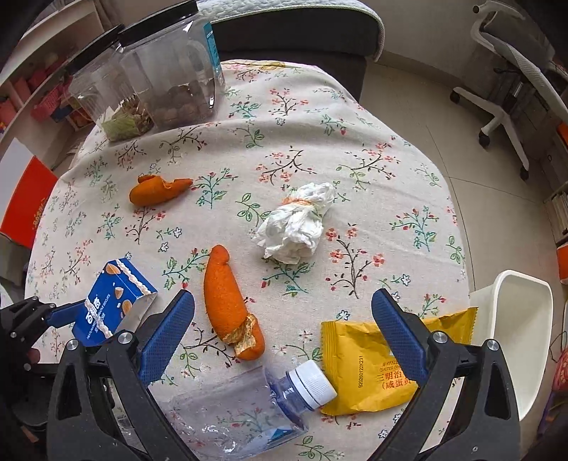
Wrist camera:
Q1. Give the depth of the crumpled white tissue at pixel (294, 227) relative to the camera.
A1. 14.1 cm

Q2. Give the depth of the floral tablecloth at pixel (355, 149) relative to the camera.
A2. 21.3 cm

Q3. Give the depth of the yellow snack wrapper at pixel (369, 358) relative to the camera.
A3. 12.7 cm

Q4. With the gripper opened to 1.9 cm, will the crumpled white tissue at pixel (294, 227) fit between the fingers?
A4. No

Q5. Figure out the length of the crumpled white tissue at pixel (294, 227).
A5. 6.1 cm

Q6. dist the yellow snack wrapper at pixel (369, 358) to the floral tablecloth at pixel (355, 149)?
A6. 19.7 cm

